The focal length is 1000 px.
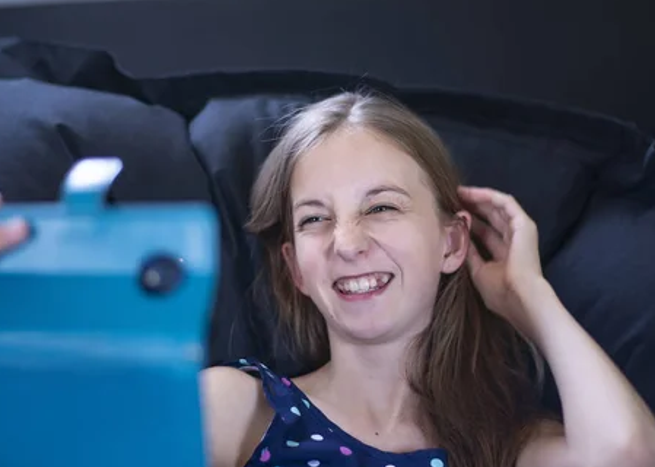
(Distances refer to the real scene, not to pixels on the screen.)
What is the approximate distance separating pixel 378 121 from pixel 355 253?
0.61ft

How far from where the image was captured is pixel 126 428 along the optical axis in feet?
1.69

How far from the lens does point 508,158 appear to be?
1177 millimetres

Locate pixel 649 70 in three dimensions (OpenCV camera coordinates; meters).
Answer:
(0.47, -0.24, 1.47)

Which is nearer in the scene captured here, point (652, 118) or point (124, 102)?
point (124, 102)

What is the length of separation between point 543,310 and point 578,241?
0.67 feet

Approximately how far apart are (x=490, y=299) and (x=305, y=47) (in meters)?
0.55

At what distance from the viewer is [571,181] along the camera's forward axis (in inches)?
46.0

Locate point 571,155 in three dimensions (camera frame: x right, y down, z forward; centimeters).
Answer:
(29, -9, 119)

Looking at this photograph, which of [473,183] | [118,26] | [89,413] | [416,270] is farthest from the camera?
[118,26]

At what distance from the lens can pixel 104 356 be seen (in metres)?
0.50

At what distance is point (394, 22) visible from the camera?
1457mm

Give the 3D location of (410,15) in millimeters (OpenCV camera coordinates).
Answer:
(121, -318, 1461)

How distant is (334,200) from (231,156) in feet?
0.90

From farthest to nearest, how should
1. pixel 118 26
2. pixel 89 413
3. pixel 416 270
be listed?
pixel 118 26
pixel 416 270
pixel 89 413

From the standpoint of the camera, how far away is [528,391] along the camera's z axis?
1032mm

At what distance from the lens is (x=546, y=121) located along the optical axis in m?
1.21

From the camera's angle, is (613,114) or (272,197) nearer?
(272,197)

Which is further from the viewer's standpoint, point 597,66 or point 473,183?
point 597,66

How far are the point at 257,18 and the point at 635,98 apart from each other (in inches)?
22.0

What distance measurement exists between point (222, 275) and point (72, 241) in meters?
0.60

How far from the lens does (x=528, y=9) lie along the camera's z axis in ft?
4.86

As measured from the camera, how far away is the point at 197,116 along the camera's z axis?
4.03 feet
